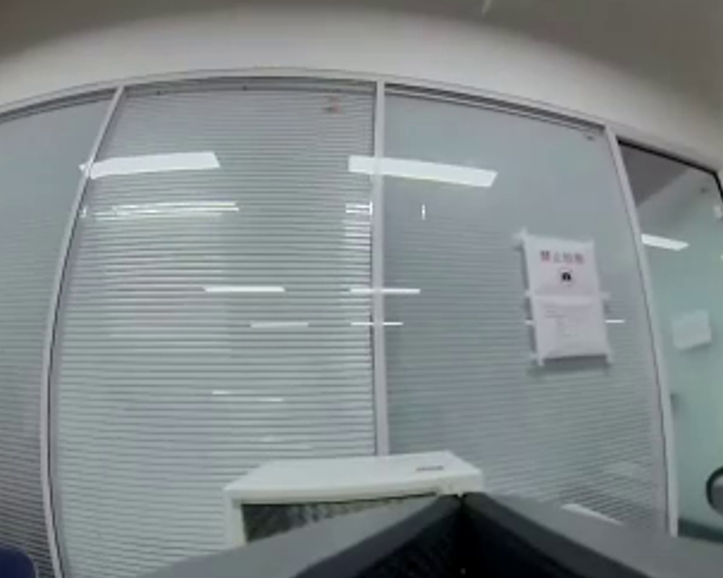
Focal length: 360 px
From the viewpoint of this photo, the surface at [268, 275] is 1126 mm away.
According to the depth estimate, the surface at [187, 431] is 978 mm from the camera.
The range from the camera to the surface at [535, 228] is 1212 mm.
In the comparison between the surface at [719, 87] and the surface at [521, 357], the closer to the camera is the surface at [521, 357].
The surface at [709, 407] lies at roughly 1082 mm from the camera.
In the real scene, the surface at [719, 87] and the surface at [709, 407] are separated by 2185 mm, point to point.
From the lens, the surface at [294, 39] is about 1454 mm away.
